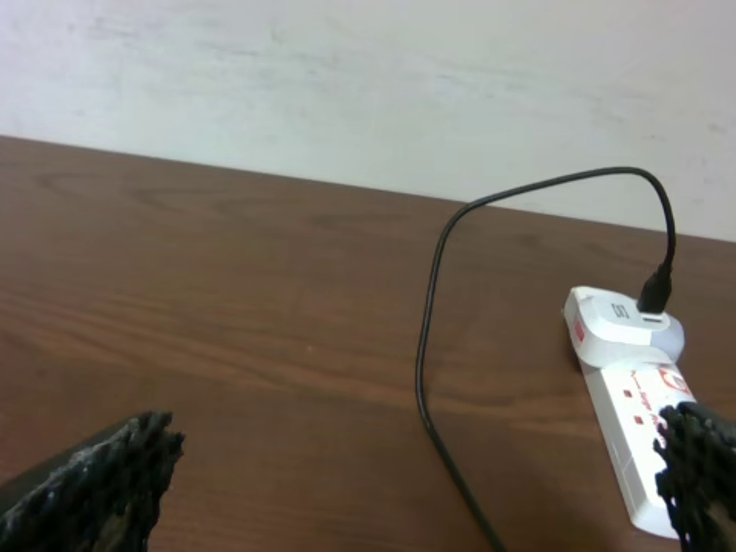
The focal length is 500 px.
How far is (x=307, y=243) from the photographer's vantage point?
0.488m

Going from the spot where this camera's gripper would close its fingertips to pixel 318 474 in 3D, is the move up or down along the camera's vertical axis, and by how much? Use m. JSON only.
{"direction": "down", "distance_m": 0.074}

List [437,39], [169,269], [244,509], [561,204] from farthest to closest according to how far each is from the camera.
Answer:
[561,204] → [437,39] → [169,269] → [244,509]

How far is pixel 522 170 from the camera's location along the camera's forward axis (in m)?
0.578

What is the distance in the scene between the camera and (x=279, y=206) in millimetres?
555

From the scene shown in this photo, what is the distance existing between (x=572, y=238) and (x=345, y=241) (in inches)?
9.92

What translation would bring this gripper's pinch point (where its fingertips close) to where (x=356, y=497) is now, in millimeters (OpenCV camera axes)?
(-13, 82, 168)

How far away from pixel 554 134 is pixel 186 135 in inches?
17.23

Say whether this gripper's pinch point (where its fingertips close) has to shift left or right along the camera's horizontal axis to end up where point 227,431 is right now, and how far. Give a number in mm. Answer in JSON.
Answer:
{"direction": "left", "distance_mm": 88}

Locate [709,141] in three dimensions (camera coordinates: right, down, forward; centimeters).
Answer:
(38.3, -15.1, 52.8)

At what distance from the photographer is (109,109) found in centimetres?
61.7

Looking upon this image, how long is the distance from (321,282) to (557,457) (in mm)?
232

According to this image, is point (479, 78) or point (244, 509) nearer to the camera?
point (244, 509)

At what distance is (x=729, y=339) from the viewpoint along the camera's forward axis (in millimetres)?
399

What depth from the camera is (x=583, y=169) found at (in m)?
0.566

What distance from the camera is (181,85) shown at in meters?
0.588

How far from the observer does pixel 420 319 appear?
1.306 ft

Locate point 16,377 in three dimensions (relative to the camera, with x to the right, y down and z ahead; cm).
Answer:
(-21.8, 6.3, 32.3)

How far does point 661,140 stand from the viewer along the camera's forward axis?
535mm

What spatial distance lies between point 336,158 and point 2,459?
43.6 centimetres

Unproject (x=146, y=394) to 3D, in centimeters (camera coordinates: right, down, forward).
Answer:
(-13.6, 7.3, 31.7)

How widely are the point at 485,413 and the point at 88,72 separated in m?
0.587

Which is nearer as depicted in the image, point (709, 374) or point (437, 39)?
point (709, 374)

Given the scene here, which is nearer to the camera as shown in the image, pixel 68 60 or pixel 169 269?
pixel 169 269

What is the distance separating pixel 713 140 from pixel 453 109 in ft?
0.966

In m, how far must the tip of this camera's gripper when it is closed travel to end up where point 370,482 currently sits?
0.193

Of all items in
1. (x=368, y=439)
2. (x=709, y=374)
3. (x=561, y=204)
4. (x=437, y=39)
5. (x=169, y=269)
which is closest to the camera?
(x=368, y=439)
